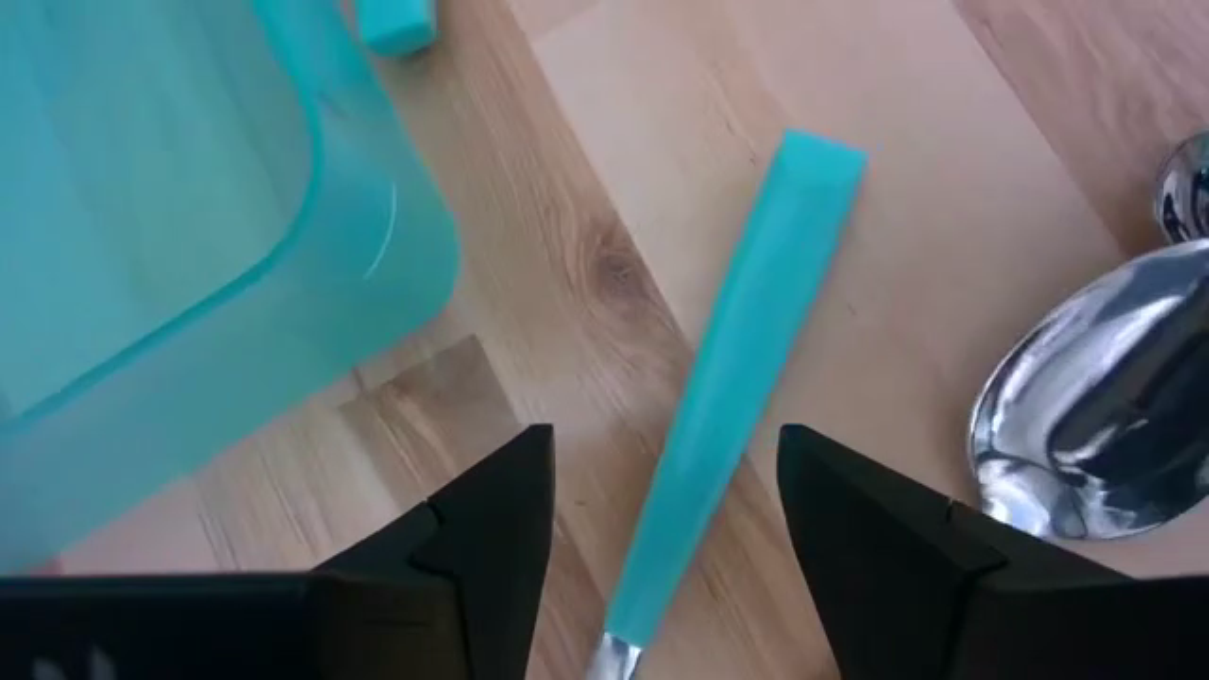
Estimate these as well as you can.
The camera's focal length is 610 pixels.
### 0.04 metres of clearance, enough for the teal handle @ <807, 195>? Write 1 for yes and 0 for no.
1

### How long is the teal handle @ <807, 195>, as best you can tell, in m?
0.115 metres

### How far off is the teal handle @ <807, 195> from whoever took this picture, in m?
0.126 metres

